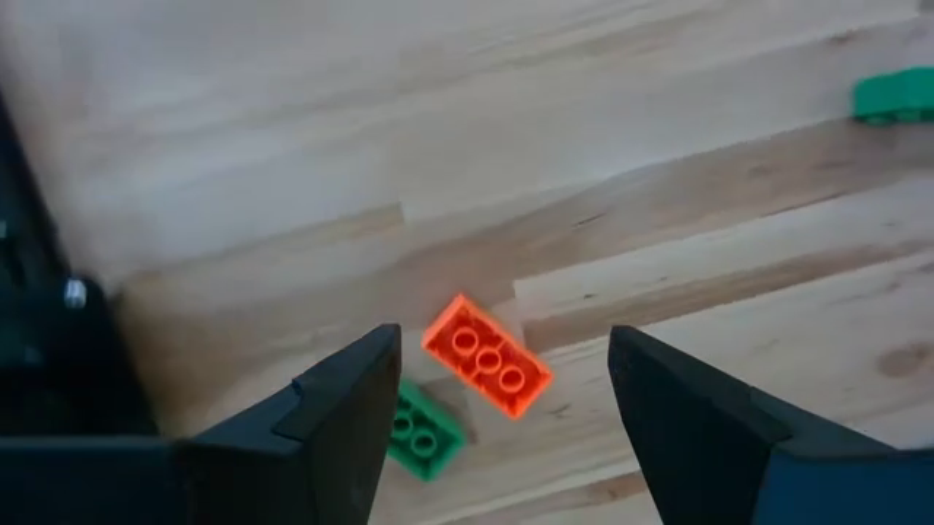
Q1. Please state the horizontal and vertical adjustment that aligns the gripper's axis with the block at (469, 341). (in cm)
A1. left by 1 / down by 7

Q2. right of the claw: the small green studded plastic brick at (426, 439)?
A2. Nope.

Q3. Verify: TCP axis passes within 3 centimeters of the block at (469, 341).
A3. Nope.

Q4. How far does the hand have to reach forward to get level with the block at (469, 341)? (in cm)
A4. 12

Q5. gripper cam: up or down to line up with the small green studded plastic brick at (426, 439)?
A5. down

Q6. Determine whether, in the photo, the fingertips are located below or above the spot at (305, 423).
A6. Above.

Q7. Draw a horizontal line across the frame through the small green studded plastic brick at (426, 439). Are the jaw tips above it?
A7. Yep.

